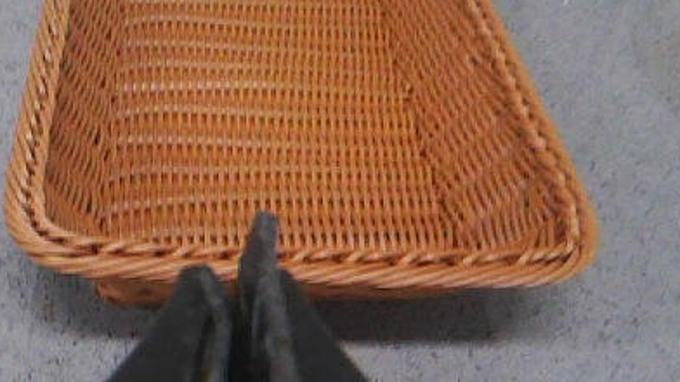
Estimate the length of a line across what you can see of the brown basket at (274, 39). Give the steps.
True size ≈ 24.2 cm
Edge pixels: (28, 82), (529, 82)
Size in the image = 529 - 28 = 501 px
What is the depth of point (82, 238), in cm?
31.8
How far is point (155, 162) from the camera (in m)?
0.43
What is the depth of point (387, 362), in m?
0.37
